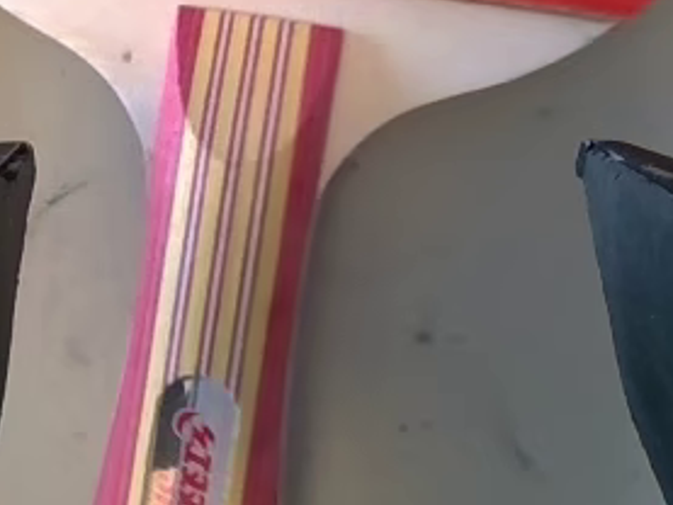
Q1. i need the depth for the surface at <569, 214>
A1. around 0.166 meters

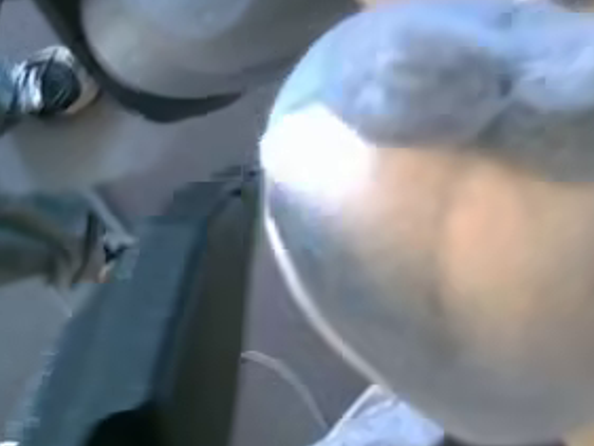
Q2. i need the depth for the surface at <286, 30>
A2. around 0.389 meters

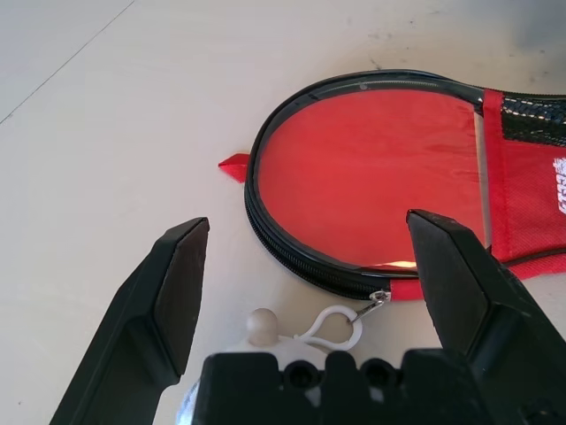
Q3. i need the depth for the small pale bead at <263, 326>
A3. around 0.155 meters

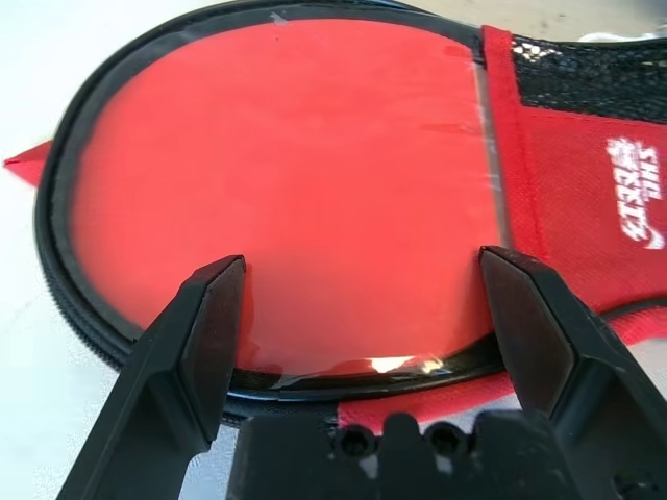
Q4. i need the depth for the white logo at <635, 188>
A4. around 0.132 meters

